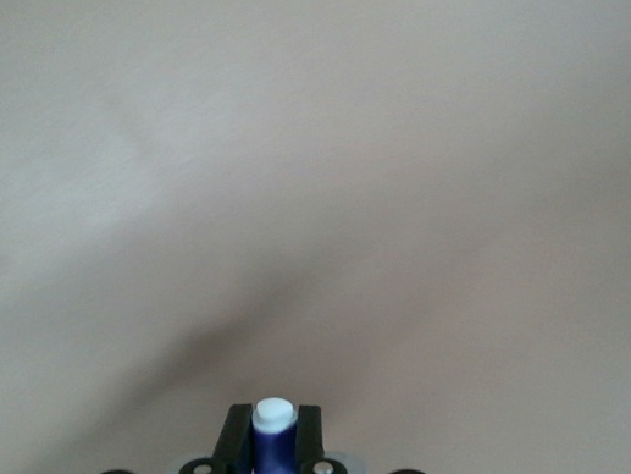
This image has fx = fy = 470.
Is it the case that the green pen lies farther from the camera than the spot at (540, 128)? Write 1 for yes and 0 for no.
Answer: not visible
